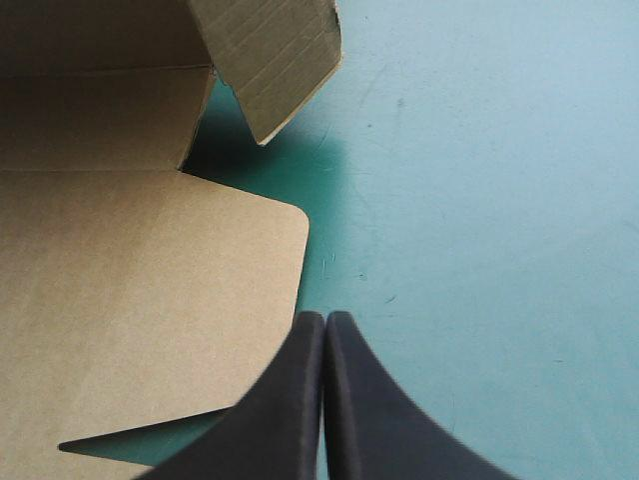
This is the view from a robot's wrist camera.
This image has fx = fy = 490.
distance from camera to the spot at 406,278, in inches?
11.3 inches
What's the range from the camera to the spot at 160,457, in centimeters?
23.0 centimeters
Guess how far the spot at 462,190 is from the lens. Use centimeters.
33.2 centimeters
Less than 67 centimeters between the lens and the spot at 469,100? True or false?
true
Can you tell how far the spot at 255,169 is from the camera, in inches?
14.1 inches
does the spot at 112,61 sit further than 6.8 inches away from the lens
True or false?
true
